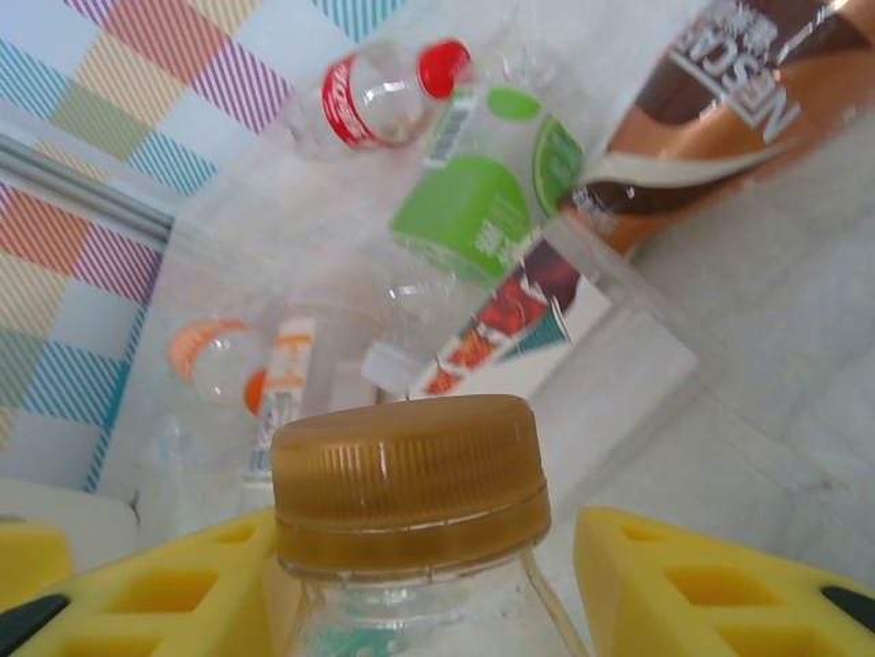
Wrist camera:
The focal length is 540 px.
Operator: how wide would u say the white-labelled bottle seen at 375,99 is
[mm] Tell me briefly.
Robot: 64 mm wide.
